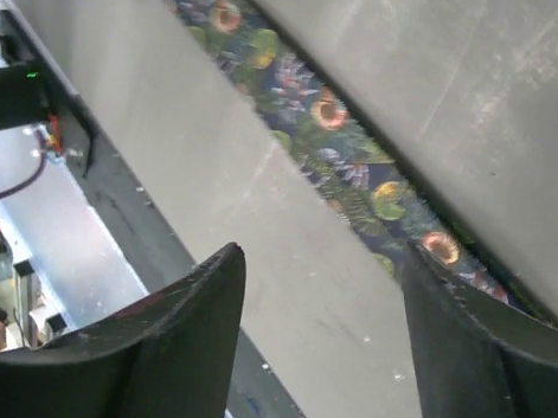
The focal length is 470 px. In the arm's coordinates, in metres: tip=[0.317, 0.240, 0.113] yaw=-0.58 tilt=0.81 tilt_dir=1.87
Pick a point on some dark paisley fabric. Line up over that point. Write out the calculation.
Dark paisley fabric: at (344, 162)
Going straight down, the gripper lands at: (453, 174)
Gap right in the picture ≈ -0.063 m
Gap up in the picture ≈ -0.008 m, after correcting for the viewing angle (in raw pixels, the point is above the landing spot)
Picture right, in the arm's axes = (cos(yaw), sin(yaw)) = (cos(-0.58), sin(-0.58)) = (0.836, -0.548)
Picture up, in the arm's axes = (-sin(yaw), cos(yaw)) = (0.548, 0.836)
Move = gap right * picture right + gap up * picture up = -0.063 * (0.836, -0.548) + (-0.008) * (0.548, 0.836) = (-0.057, 0.028) m
Goal = tip + move = (0.317, 0.240) + (-0.057, 0.028) = (0.260, 0.268) m
Length of the move = sqrt((-0.057)^2 + 0.028^2) = 0.064 m
Lined up before the move (within 0.02 m)? 0.064 >= 0.02, so no
